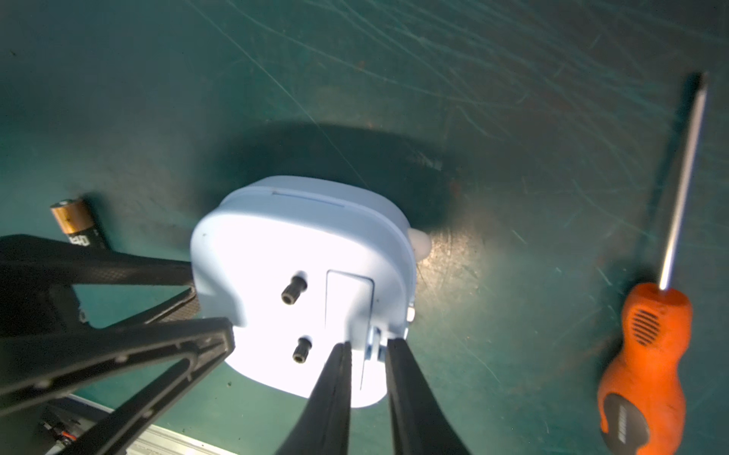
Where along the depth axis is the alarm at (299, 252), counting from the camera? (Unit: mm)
about 90 mm
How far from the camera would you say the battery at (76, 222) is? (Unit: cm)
about 15.2 cm
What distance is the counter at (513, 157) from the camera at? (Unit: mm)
about 100 mm
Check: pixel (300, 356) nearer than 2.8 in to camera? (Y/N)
N
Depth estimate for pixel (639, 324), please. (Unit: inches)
about 4.1 in
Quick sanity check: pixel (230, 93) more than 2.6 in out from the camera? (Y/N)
Y
